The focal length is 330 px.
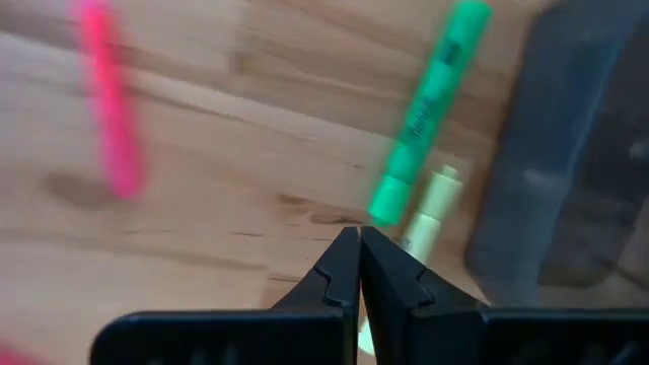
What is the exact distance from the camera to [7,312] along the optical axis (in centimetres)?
17.3

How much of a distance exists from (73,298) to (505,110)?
266 mm

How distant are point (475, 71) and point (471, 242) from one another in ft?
0.345

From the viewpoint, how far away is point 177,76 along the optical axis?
0.519ft

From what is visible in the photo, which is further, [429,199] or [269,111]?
[429,199]

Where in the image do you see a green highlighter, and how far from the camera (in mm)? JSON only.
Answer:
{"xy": [431, 112], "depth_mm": 173}

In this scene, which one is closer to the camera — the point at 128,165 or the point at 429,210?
the point at 128,165

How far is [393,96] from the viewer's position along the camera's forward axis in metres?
0.180

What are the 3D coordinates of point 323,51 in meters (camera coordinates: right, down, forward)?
(-0.004, -0.067, 0.167)

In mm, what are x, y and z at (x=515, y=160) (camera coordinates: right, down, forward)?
(97, -11, 173)

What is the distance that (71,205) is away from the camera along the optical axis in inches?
6.48

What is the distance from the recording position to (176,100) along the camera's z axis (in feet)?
0.528

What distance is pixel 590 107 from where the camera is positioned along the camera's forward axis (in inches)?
5.51

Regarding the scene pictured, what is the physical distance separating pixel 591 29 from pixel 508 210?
8.9 centimetres

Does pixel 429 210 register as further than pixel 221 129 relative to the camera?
Yes

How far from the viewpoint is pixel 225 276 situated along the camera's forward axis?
190mm

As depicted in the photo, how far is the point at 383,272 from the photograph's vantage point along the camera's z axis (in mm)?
74

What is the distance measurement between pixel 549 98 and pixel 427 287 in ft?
0.453

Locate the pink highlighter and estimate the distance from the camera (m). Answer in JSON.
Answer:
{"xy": [110, 112], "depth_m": 0.155}
